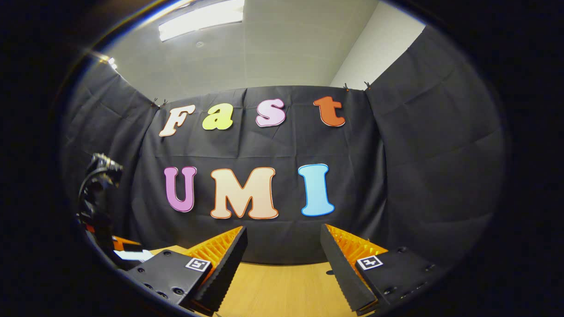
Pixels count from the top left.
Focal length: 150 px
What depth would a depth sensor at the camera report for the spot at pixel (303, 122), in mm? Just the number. 864
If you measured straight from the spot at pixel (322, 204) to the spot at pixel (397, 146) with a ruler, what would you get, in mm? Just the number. 575
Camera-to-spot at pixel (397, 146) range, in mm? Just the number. 653
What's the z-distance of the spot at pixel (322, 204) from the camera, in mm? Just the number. 701
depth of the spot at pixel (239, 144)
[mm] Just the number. 825
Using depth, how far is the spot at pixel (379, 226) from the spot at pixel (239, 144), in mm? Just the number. 1007
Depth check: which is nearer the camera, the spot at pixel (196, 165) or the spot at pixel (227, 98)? spot at pixel (196, 165)
